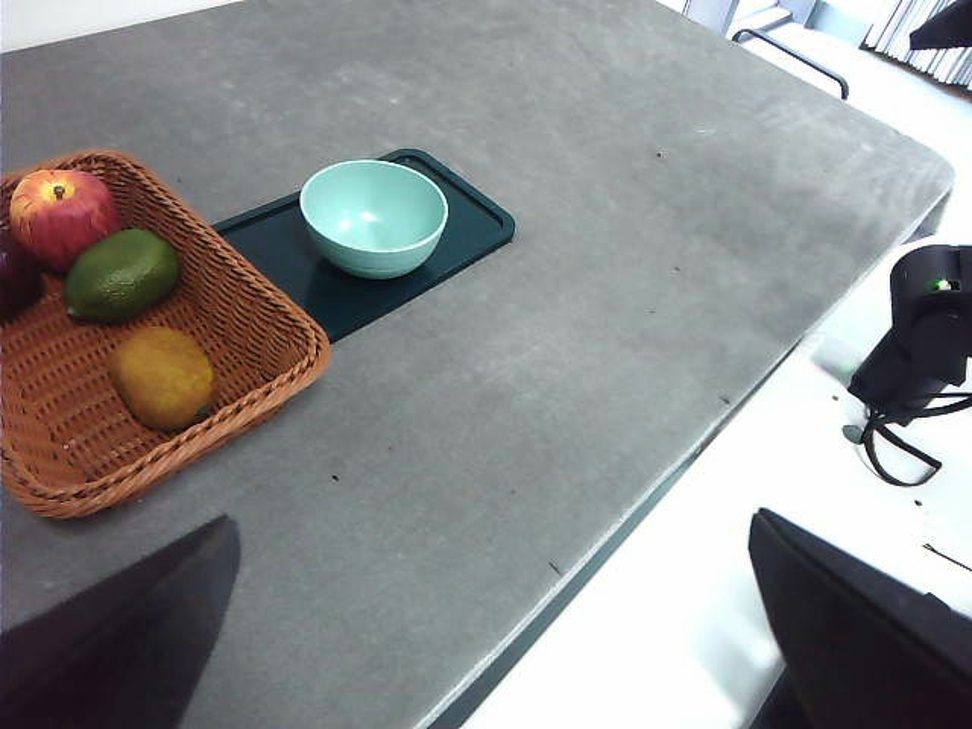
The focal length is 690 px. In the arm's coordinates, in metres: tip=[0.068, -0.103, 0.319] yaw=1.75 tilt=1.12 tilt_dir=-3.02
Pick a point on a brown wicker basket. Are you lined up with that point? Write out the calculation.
Brown wicker basket: at (254, 337)
Where the gripper would land if lowered straight down: below the image
Offset right in the image ≈ -0.146 m
Offset up in the image ≈ 0.289 m
Image right, in the arm's axes = (cos(yaw), sin(yaw)) = (cos(1.75), sin(1.75)) = (-0.178, 0.984)
Image up, in the arm's axes = (-sin(yaw), cos(yaw)) = (-0.984, -0.178)
Move = offset right × image right + offset up × image up = -0.146 × (-0.178, 0.984) + 0.289 × (-0.984, -0.178) = (-0.258, -0.195) m
Target = tip + move = (0.068, -0.103) + (-0.258, -0.195) = (-0.190, -0.298) m
Distance to move = √((-0.258)² + (-0.195)²) = 0.323 m
Lined up (within 0.02 m)? 0.323 ≥ 0.02, so no
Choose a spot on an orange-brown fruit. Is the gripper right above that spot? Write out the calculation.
Orange-brown fruit: at (164, 378)
Where the gripper would land if lowered straight down: below the image
Offset right in the image ≈ -0.182 m
Offset up in the image ≈ 0.226 m
Image right, in the arm's axes = (cos(yaw), sin(yaw)) = (cos(1.75), sin(1.75)) = (-0.178, 0.984)
Image up, in the arm's axes = (-sin(yaw), cos(yaw)) = (-0.984, -0.178)
Move = offset right × image right + offset up × image up = -0.182 × (-0.178, 0.984) + 0.226 × (-0.984, -0.178) = (-0.190, -0.219) m
Target = tip + move = (0.068, -0.103) + (-0.190, -0.219) = (-0.122, -0.322) m
Distance to move = √((-0.190)² + (-0.219)²) = 0.290 m
Lined up (within 0.02 m)? 0.290 ≥ 0.02, so no
